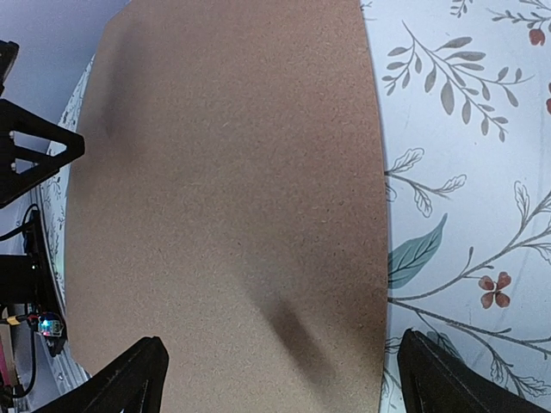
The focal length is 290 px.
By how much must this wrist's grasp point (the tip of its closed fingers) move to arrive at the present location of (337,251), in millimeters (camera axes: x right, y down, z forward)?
(22, -34, 20)

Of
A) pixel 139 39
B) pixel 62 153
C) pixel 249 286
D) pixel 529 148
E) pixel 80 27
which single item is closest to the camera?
pixel 529 148

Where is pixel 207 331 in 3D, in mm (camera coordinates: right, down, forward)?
(-37, 66, 141)

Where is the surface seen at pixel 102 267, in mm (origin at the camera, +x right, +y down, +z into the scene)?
(-138, 49, 202)

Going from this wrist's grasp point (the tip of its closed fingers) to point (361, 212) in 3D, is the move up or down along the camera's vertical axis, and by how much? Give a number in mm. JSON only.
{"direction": "up", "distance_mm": 49}

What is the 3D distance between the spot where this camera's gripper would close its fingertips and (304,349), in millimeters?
25

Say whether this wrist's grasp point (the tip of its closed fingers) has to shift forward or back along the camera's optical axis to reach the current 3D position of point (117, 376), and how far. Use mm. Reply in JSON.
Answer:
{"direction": "back", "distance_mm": 27}

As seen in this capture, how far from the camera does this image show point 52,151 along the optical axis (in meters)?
0.32

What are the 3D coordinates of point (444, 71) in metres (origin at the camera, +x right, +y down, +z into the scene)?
(0.068, -0.054, 0.098)

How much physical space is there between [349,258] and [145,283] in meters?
0.13

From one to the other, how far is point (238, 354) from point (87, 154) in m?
0.23

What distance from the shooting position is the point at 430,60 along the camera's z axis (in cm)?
10.1

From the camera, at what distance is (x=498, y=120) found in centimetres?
8.6

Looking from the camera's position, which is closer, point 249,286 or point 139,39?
point 249,286

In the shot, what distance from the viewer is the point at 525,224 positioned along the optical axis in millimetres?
79

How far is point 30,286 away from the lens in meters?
0.26

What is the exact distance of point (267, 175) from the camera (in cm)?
13.3

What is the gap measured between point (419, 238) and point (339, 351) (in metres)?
0.06

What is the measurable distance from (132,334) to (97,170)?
5.54 inches

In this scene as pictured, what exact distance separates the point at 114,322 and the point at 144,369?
138 mm

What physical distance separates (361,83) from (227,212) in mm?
86

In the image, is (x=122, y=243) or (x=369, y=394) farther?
(x=122, y=243)

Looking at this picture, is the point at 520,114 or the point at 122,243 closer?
the point at 520,114

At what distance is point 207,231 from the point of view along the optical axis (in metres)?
0.15

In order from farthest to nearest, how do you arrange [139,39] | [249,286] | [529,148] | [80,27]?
[80,27] → [139,39] → [249,286] → [529,148]

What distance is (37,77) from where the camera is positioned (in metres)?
0.27

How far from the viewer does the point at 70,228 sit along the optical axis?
0.808ft
